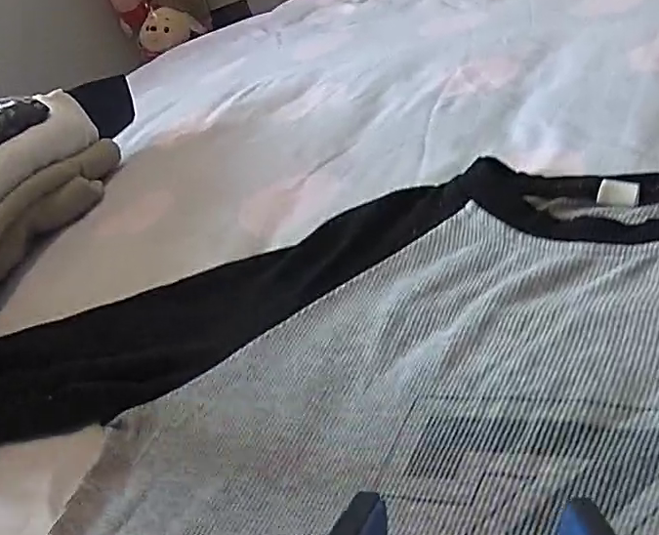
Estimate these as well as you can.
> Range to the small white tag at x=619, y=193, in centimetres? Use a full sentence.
Looking through the camera, the small white tag at x=619, y=193 is about 31.4cm away.
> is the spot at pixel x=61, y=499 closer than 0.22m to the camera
No.
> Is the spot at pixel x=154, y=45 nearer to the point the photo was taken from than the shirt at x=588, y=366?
No.
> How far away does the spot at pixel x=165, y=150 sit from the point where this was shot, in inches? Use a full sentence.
The distance from the camera to the spot at pixel x=165, y=150 is 25.9in.
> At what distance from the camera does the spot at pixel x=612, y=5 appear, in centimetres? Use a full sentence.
The depth of the spot at pixel x=612, y=5 is 59.0cm.
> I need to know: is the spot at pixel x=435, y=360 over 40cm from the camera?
No.
